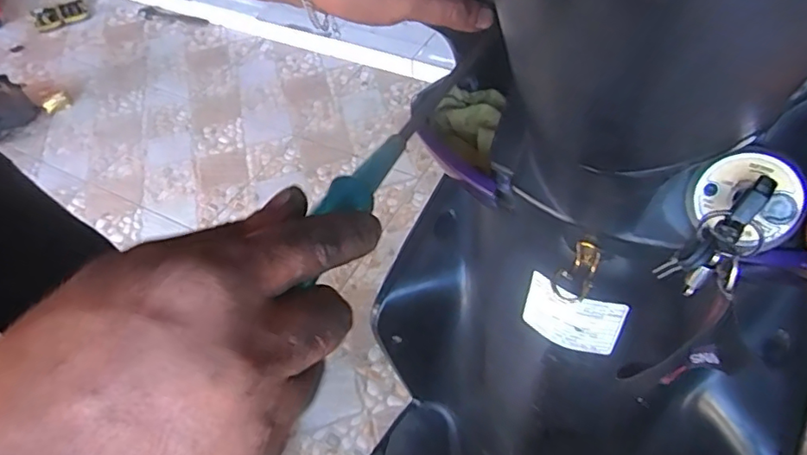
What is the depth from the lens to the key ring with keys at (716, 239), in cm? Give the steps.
Edge pixels: (777, 185), (684, 283)
Real size across the line of sight ≈ 6.8 cm
Size in pixels = √((777 − 684)² + (283 − 185)²) = 135 px
Focal length ≈ 560 px
Depth = focal length × real size ÷ size in pixels = 560 × 6.8 ÷ 135 = 28.2 cm
